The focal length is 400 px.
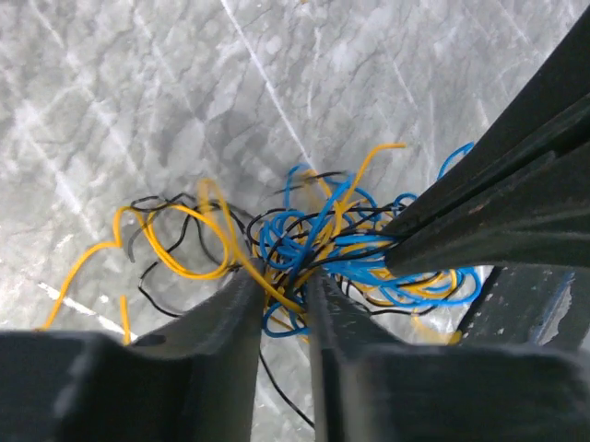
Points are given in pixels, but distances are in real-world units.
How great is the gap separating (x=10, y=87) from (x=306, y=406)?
210 millimetres

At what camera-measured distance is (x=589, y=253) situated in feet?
0.349

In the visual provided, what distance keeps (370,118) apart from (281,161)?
0.194 feet

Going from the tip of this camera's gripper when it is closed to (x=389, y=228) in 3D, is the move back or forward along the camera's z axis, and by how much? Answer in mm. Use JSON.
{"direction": "back", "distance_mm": 29}

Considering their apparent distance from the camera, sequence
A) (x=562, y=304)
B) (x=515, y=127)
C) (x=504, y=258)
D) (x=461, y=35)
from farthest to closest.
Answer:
(x=562, y=304)
(x=461, y=35)
(x=504, y=258)
(x=515, y=127)

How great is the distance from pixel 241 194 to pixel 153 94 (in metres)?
0.060

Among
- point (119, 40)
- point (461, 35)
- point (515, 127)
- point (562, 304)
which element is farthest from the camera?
point (562, 304)

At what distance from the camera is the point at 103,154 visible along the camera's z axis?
17.4 centimetres

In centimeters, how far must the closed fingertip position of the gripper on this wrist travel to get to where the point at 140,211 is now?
7.8

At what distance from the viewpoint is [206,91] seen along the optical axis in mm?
188

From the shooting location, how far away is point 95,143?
172 mm

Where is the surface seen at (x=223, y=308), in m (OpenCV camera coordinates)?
(-0.017, 0.021, 0.097)

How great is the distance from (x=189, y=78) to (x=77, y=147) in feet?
0.189

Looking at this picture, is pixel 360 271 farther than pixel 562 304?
No

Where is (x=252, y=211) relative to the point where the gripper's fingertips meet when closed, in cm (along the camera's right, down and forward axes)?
(-1.9, -2.3, 5.3)

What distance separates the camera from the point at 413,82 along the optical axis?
0.766 feet

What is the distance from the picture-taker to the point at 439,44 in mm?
238

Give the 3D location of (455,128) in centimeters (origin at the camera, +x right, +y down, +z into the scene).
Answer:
(10.2, -5.9, 24.9)

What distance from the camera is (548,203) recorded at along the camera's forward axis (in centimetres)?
7.9

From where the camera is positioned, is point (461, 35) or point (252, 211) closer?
point (252, 211)

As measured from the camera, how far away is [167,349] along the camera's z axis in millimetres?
70

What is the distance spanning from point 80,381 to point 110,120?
0.165 meters

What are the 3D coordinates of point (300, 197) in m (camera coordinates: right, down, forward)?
(0.003, -0.012, 0.212)

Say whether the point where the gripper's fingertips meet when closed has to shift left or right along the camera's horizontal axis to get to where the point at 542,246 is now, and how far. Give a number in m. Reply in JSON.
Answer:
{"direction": "right", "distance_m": 0.072}

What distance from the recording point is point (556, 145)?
0.261ft

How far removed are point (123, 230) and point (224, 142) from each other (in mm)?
62
